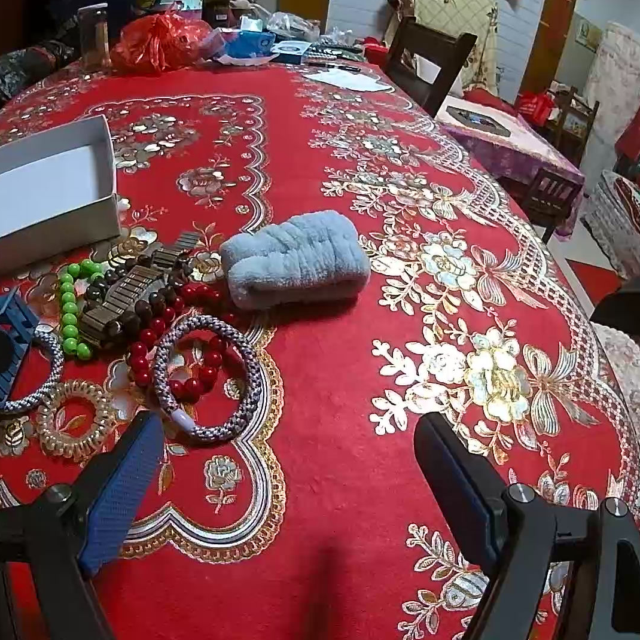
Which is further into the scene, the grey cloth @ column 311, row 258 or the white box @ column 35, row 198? white box
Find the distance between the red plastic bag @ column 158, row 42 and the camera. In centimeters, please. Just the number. 56.5
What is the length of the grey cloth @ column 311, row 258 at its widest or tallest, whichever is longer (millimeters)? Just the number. 78
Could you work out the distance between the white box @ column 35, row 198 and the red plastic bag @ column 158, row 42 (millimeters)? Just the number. 534
